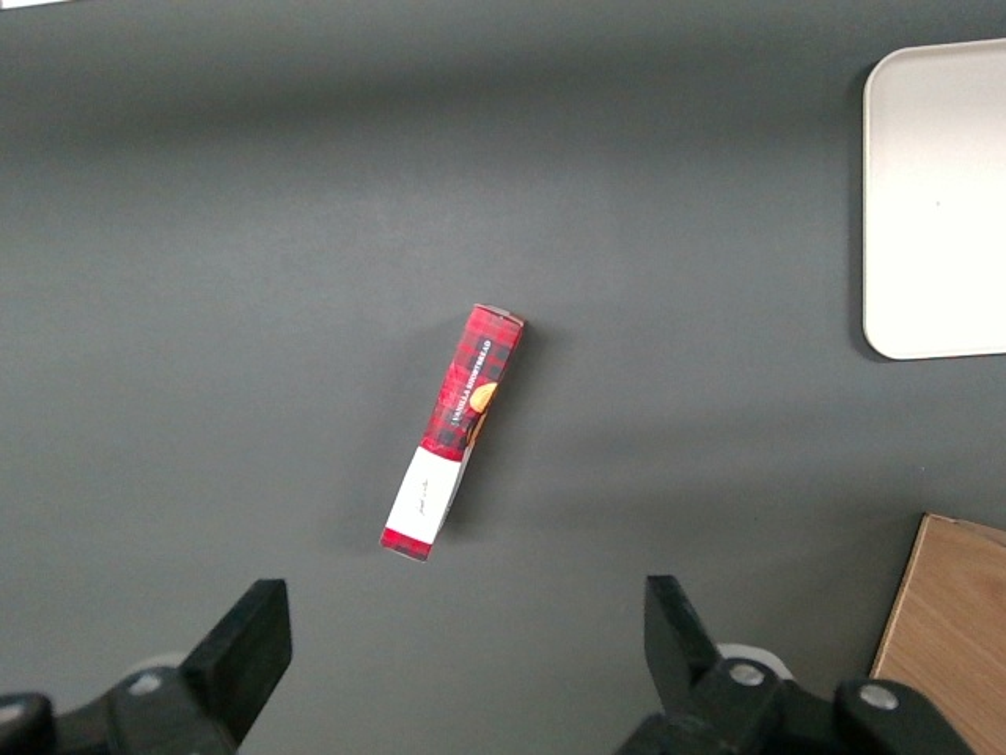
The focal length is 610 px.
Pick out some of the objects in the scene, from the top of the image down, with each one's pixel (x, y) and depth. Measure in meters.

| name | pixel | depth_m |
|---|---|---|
| white tray | [934, 187] | 0.530 |
| red plaid box | [491, 335] | 0.476 |
| brown wooden box | [943, 637] | 0.508 |

